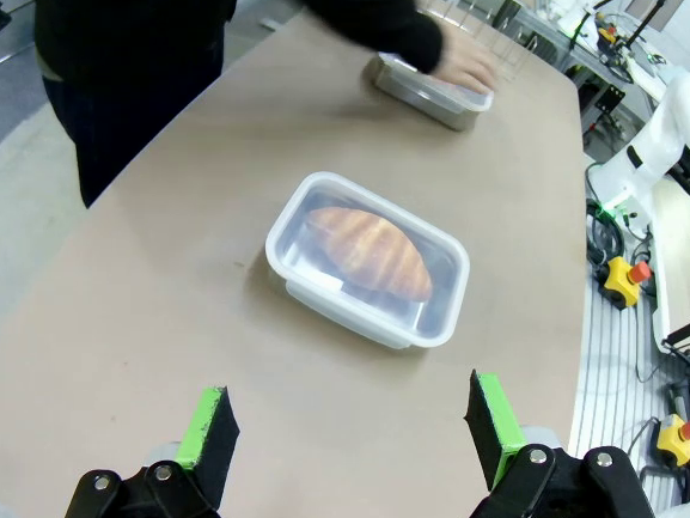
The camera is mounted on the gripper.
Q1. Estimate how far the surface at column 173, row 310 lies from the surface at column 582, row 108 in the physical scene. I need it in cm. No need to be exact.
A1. around 220 centimeters

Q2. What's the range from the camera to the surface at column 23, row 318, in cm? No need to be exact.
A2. around 32 centimeters

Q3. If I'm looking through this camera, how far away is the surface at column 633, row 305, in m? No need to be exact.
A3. around 0.81 meters

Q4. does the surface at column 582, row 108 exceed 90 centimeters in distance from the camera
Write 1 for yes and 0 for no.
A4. 1

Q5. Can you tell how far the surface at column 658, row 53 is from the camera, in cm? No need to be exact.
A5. around 207 centimeters

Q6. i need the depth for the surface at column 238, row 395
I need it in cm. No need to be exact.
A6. around 36 centimeters

